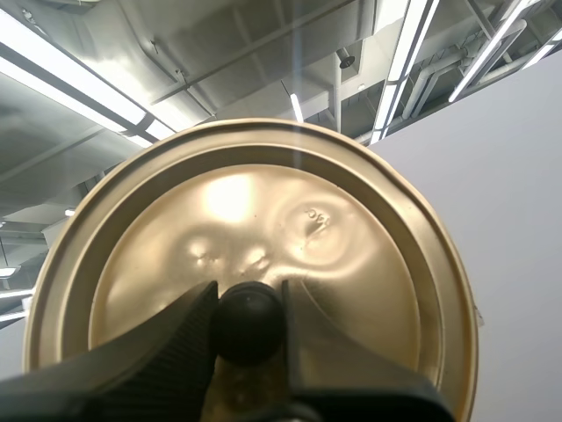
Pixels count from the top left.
Between pixel <453, 50> and pixel <57, 178>, the one that comes first in depth is pixel <57, 178>.
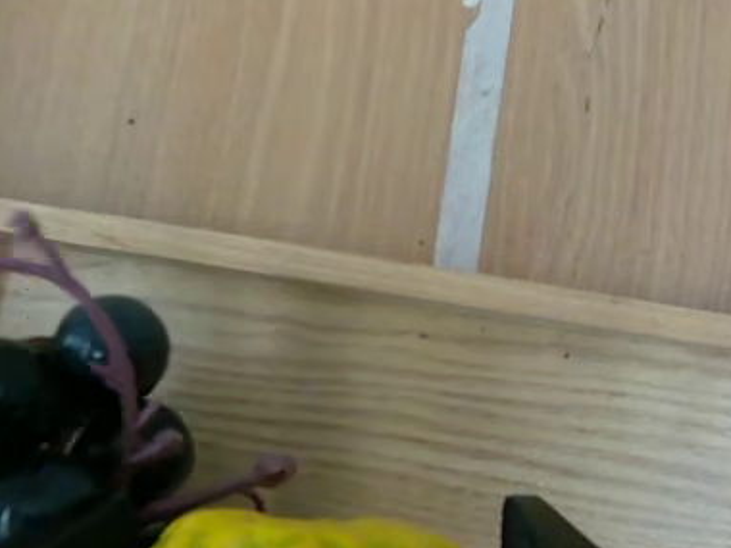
Between the tray at <591, 416> and pixel <279, 114>, the one that comes first in depth is the tray at <591, 416>.
